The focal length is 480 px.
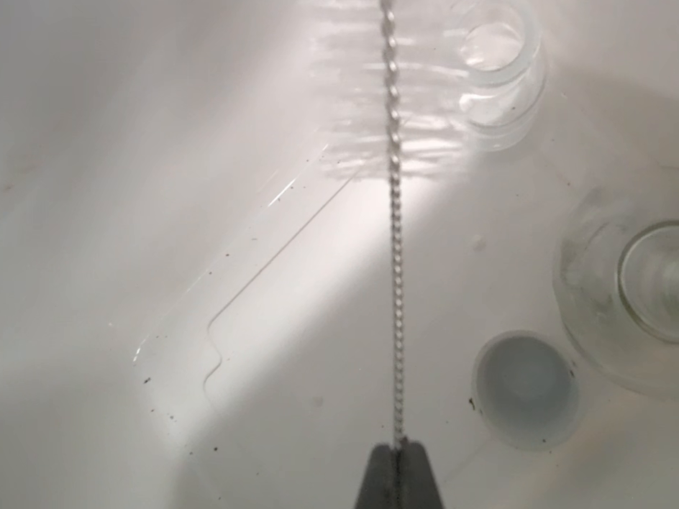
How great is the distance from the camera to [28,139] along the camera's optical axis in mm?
152

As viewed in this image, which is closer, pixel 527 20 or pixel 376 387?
pixel 527 20

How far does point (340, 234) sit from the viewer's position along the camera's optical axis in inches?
10.31

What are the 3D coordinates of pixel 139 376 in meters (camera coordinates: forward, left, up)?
(0.298, 0.110, -0.062)

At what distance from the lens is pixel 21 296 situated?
0.207m

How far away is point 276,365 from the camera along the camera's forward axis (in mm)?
276

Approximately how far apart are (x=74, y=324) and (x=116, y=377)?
5.3 cm

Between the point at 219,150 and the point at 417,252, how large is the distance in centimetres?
10.7

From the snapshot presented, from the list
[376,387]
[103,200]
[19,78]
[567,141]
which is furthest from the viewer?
[376,387]

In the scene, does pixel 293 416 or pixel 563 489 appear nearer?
pixel 563 489

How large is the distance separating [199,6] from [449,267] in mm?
157

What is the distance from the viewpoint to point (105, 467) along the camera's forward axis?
258 millimetres

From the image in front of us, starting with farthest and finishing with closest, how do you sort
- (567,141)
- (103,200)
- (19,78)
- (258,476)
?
(258,476) > (567,141) > (103,200) > (19,78)

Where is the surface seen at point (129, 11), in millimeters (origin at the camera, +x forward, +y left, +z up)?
(137, 58, 64)

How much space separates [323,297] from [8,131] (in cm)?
15.7

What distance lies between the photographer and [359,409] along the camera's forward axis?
0.856 ft

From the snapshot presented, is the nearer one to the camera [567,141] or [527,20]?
[527,20]

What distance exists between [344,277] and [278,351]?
53 millimetres

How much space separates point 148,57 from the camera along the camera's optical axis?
5.99 inches

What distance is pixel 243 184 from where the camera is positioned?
249 millimetres

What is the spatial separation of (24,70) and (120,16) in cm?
2.8

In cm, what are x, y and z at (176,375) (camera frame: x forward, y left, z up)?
(29.3, 8.9, -6.1)

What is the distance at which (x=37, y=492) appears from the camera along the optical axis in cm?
23.0
